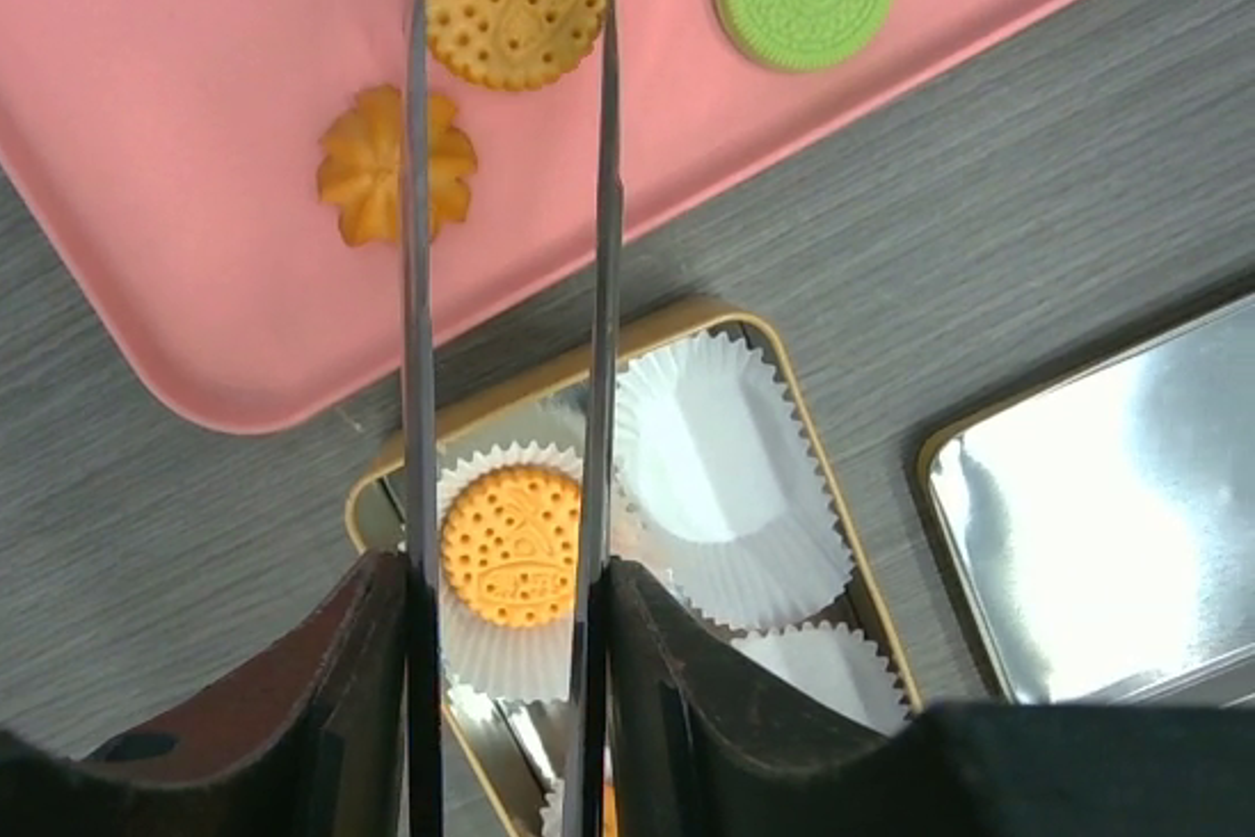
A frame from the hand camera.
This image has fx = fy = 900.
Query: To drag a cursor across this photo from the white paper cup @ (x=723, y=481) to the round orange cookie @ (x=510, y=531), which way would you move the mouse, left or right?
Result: left
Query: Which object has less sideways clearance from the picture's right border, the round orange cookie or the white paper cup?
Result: the white paper cup
